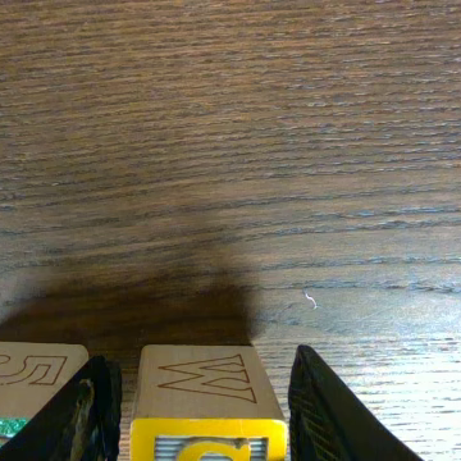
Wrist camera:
1. Suppose the plain wooden cube at pixel (5, 377) is dragged straight away from the yellow-faced cube at pixel (208, 411). Which way does it move in the camera's view, left or right?
left
2. To line the yellow-faced cube at pixel (208, 411) up horizontally with the plain wooden cube at pixel (5, 377) in the image, which way should it slide, right or left?
left
